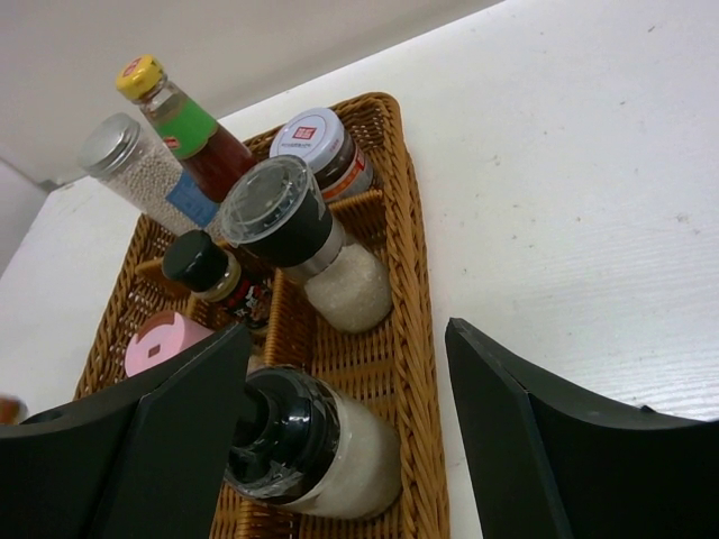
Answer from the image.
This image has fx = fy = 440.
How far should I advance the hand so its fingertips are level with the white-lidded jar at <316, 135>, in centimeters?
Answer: 20.4 centimeters.
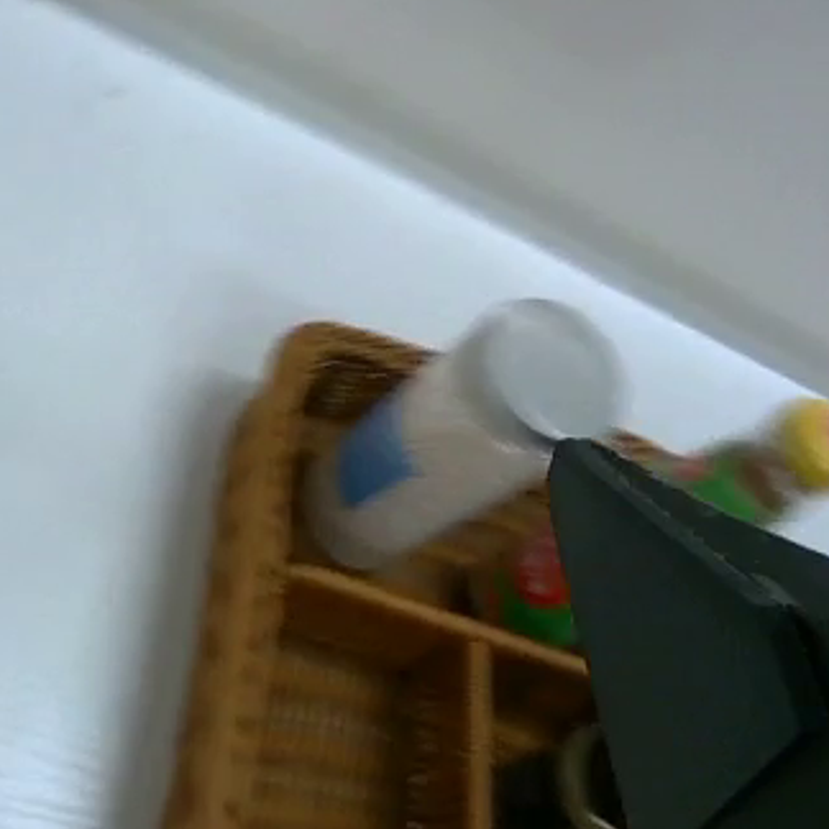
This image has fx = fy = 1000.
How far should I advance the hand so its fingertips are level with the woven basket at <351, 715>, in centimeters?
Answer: 6.2 centimeters.
